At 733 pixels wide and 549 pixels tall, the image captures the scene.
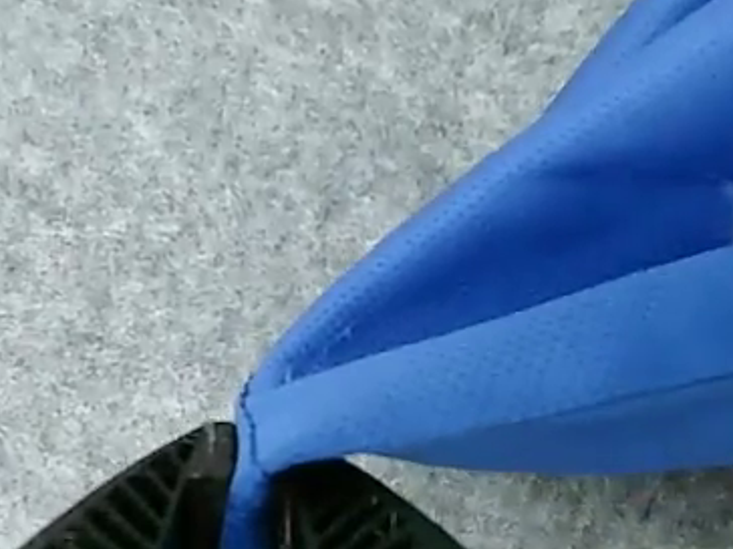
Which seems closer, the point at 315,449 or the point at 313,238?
the point at 315,449

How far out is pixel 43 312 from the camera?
183mm

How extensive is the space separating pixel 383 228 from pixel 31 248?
0.239 ft

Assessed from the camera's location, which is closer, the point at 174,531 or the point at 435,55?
the point at 174,531

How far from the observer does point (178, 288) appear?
0.18 metres

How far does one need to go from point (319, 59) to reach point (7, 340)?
0.282 feet

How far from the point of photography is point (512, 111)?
0.17 meters

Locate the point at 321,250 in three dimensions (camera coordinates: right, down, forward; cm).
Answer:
(-0.9, -0.5, 17.3)

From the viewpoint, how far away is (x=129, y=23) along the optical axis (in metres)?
0.18

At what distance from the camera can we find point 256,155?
6.87 inches

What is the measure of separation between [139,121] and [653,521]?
121mm

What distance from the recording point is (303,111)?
0.17m

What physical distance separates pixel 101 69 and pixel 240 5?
0.101 ft

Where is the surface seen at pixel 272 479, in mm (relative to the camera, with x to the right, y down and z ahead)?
(-12, 27, 118)

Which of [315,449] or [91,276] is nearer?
[315,449]

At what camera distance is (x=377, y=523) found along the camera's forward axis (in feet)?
0.35

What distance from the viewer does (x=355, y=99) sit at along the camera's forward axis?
17.1 centimetres

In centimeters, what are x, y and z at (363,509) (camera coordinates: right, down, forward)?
(0.0, 2.8, 11.0)

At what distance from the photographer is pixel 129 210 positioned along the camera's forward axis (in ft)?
0.59

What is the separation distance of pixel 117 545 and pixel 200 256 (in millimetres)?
84
